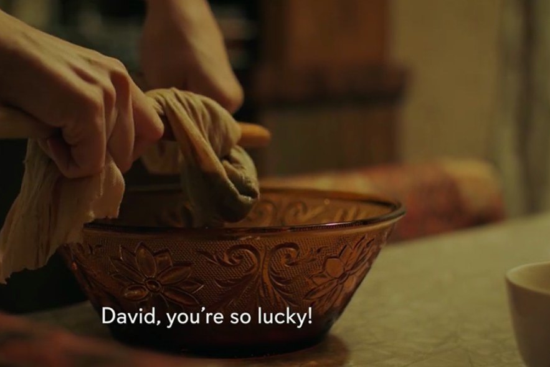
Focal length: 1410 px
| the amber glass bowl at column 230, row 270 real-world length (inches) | 8.7 |
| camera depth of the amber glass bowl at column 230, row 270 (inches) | 40.0 |
